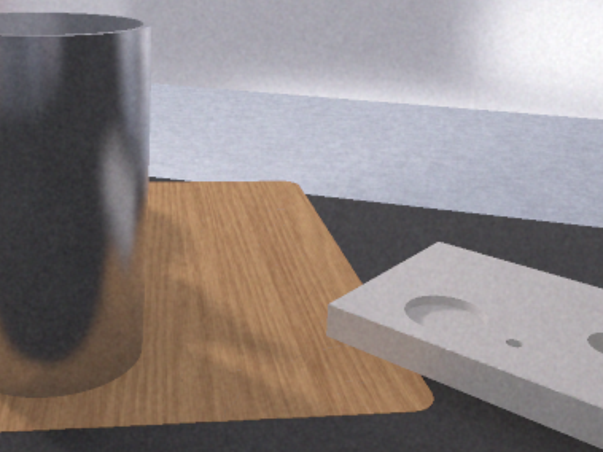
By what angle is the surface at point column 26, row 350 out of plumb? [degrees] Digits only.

3

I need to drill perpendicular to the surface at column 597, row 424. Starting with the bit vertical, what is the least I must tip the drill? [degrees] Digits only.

90

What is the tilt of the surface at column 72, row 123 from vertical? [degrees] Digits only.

1

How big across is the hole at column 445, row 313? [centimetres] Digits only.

4

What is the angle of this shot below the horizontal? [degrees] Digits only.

20

